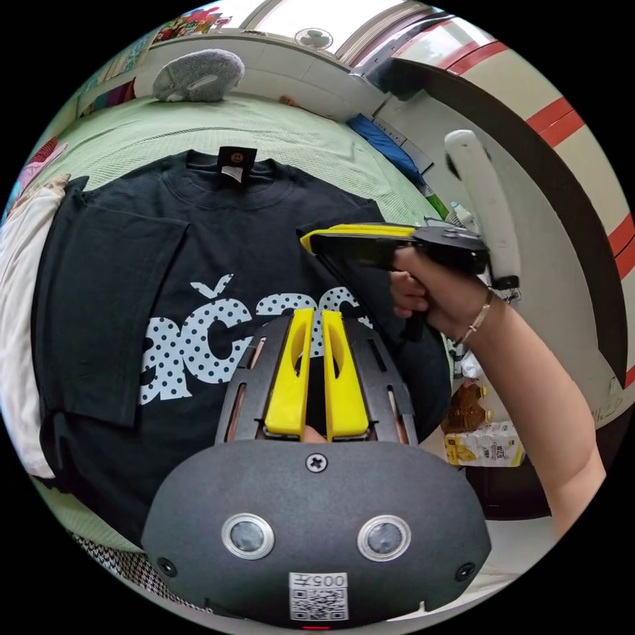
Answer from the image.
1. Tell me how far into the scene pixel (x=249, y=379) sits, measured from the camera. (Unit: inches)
About 3.0 in.
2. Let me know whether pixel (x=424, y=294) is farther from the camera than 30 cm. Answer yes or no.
no
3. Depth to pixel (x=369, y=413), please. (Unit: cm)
Maybe 6.7 cm.
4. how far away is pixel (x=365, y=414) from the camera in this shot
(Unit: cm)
Around 6.7 cm.
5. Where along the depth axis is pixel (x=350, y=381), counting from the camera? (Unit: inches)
It's roughly 3.1 in from the lens.
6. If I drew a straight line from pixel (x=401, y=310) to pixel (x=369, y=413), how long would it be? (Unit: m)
I get 0.138 m.
